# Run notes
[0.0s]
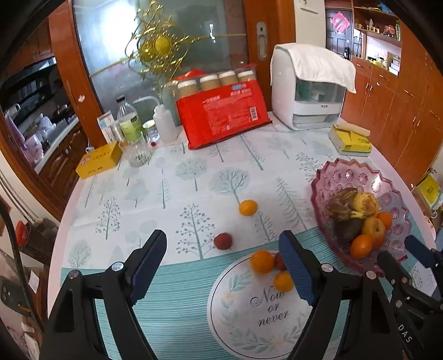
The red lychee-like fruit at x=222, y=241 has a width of 3.3 cm.
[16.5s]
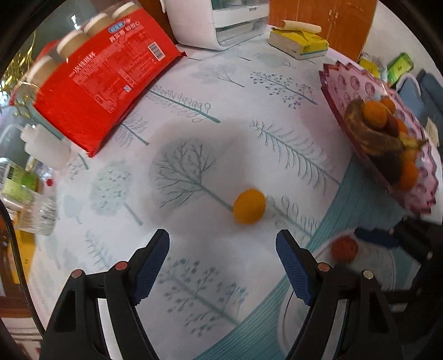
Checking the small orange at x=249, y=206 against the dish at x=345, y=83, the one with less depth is the small orange.
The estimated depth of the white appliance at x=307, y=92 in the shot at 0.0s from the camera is 41.0 cm.
